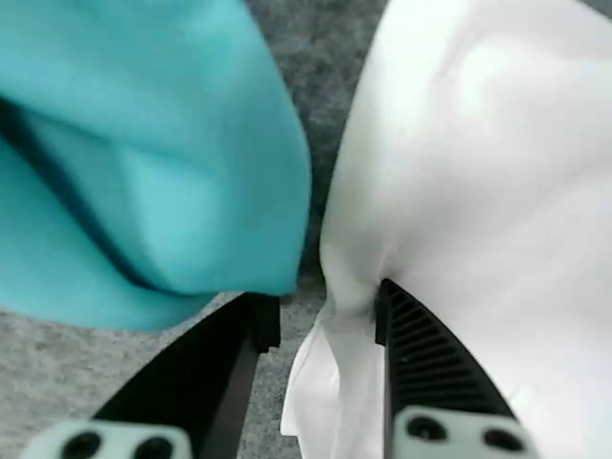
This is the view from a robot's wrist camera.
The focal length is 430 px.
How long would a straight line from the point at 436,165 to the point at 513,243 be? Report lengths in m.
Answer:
0.03m
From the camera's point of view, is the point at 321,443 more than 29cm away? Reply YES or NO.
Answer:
NO
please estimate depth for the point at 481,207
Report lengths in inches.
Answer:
4in
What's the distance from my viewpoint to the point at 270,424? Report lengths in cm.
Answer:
15cm
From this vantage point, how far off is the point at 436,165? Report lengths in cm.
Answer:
10cm
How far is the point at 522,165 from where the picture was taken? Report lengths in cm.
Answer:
10cm
